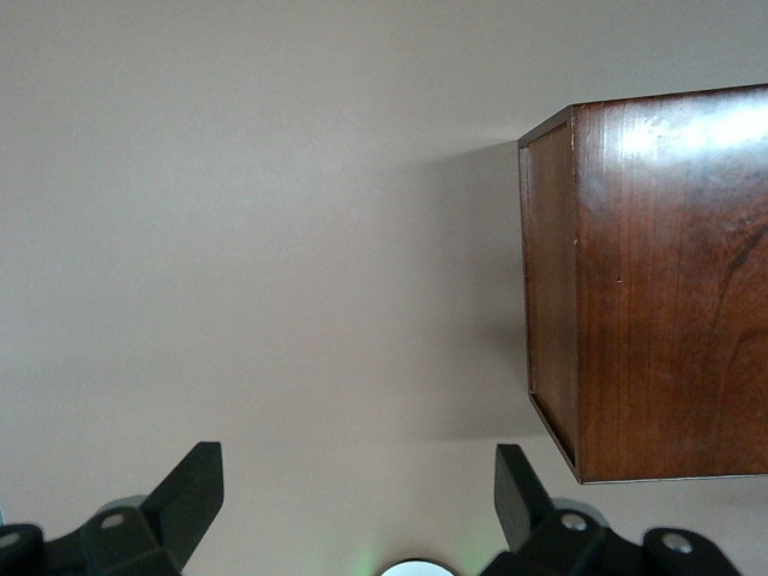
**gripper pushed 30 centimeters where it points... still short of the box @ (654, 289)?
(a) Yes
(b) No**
(b)

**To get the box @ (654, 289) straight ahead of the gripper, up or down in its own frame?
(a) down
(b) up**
(b)

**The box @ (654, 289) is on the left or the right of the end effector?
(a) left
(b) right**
(b)

